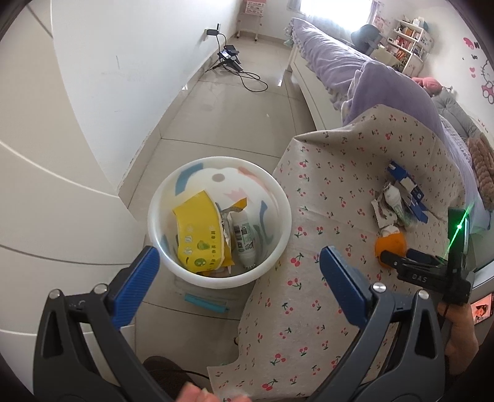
The small white bottle and the yellow packet differ in depth, and the closer of them is the yellow packet.
Measured end to end, the yellow packet is approximately 12.2 cm.
